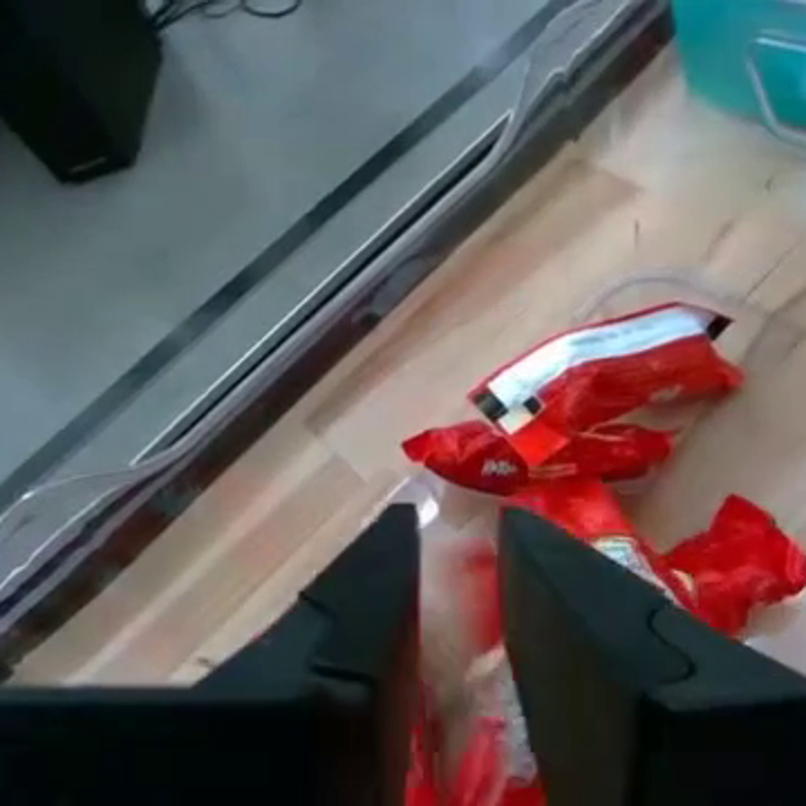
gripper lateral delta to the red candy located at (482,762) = 0.013 meters to the right
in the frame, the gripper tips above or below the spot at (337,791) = Above
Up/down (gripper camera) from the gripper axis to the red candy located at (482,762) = Down
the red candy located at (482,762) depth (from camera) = 0.186 meters
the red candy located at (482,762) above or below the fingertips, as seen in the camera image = Below
